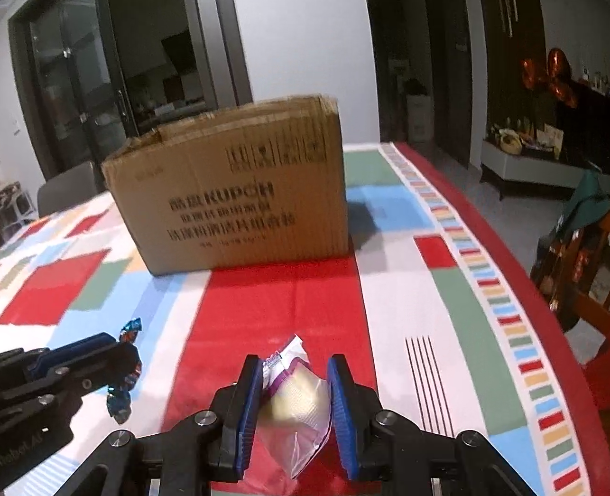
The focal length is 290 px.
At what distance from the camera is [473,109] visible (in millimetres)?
2093

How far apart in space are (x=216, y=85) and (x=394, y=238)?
1.542 m

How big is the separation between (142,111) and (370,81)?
3.241 meters

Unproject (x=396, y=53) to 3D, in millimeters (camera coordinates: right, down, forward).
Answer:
(1148, -2484, 2968)

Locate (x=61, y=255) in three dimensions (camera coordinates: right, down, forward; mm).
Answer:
(-481, -3, 434)

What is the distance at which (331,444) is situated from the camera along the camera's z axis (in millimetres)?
149

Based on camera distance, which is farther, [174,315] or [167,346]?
[174,315]

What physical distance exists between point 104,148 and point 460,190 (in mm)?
2550

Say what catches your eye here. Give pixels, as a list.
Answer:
- clear wafer packet (298, 395)

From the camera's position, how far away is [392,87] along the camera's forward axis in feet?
10.466

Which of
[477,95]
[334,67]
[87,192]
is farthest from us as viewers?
[477,95]

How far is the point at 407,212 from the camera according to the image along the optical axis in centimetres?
36.8

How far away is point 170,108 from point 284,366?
11.880 feet

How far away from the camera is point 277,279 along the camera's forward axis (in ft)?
0.941

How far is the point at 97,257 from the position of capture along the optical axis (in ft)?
1.291

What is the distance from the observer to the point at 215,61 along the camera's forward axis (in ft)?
4.260

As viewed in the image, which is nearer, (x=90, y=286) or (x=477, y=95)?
(x=90, y=286)

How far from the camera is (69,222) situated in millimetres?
600
